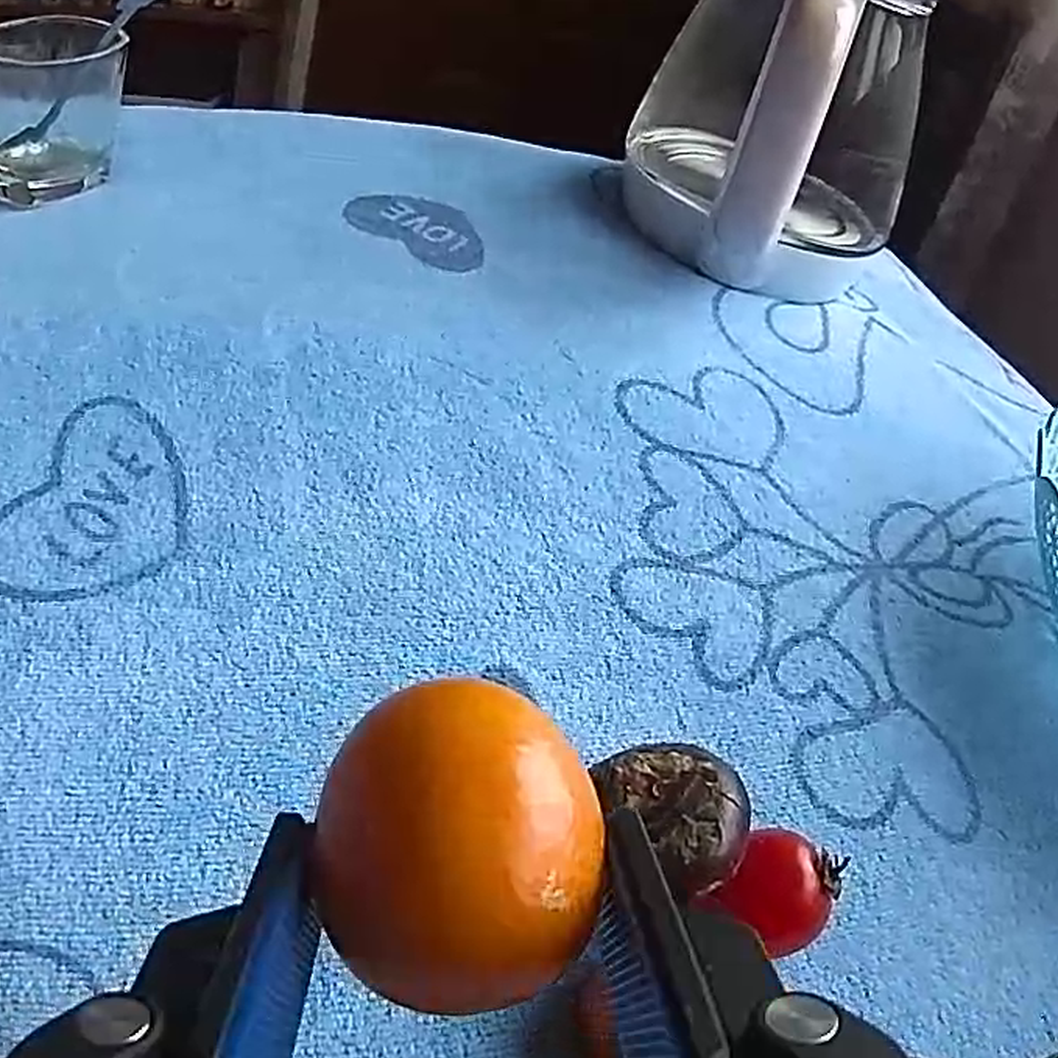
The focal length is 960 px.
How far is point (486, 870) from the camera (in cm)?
10.0
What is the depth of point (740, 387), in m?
0.37
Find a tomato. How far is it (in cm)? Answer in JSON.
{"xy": [781, 884], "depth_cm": 18.6}
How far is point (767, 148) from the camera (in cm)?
36.5
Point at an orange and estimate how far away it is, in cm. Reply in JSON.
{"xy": [461, 820], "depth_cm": 10.1}
